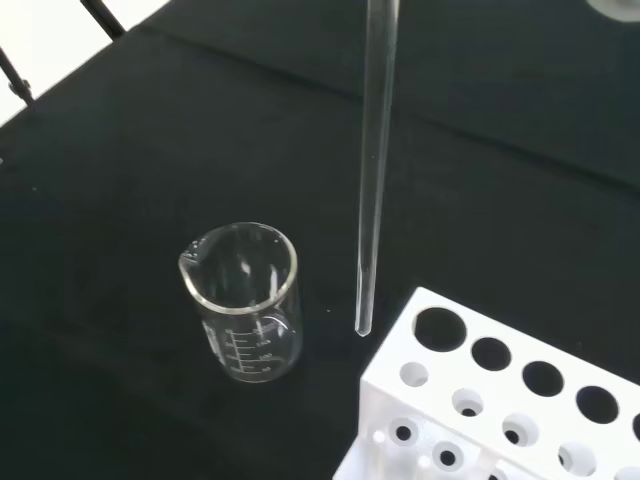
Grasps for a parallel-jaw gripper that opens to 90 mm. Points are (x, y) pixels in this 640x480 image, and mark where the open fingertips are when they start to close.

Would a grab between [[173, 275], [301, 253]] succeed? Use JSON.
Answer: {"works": true}

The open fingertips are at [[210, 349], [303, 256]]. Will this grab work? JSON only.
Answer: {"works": true}

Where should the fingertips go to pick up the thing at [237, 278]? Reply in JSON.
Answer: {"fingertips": [[175, 309], [313, 275]]}

